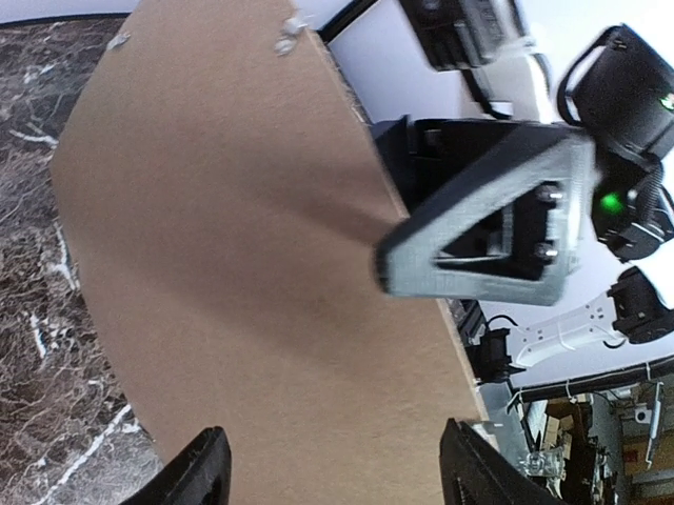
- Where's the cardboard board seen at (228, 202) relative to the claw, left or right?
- Left.
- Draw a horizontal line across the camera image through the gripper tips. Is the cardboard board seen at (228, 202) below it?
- No.
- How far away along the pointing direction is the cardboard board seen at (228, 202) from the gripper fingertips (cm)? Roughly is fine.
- Approximately 9 centimetres.
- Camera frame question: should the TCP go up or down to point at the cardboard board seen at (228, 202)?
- Up.
